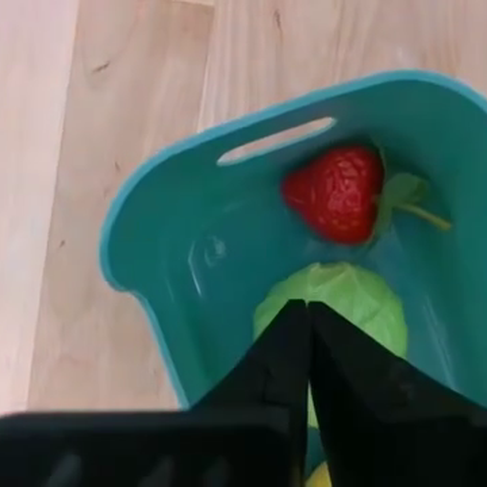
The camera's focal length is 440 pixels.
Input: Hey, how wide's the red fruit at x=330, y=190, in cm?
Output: 3
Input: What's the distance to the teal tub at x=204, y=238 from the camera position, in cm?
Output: 15
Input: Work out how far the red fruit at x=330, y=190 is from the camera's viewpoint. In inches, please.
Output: 5
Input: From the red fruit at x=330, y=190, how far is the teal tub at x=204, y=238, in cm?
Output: 5
